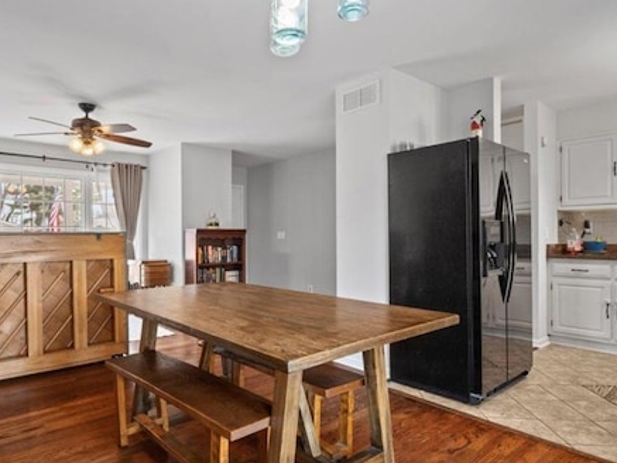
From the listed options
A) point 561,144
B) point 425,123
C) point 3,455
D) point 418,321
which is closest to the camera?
point 418,321

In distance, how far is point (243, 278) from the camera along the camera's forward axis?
19.2 ft

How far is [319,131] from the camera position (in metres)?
5.49

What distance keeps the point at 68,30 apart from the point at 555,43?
323cm

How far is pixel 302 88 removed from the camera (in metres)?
3.82

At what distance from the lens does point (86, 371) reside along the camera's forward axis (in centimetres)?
341

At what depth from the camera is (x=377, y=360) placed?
78.0 inches

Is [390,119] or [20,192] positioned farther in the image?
[20,192]

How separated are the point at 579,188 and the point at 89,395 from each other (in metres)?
4.88

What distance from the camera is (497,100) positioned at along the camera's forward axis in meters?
3.70

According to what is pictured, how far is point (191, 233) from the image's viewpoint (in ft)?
18.1

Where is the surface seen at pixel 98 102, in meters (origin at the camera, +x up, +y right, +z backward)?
(1.26, -2.06, -4.03)

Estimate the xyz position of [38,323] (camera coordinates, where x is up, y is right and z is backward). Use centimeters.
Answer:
(-75, -219, -328)

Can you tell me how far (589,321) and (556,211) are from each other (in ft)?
3.84

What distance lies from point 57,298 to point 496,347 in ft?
11.2

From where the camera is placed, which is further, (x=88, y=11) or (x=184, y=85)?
(x=184, y=85)

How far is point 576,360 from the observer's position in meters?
3.97

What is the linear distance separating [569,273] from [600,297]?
1.09ft

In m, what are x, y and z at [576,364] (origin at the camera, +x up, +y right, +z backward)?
(-1.16, 2.31, -3.84)

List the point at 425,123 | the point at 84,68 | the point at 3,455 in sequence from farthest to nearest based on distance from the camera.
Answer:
the point at 425,123
the point at 84,68
the point at 3,455

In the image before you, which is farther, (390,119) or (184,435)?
(390,119)

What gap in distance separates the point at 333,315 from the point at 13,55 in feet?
9.70

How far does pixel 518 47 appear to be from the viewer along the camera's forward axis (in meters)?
3.09
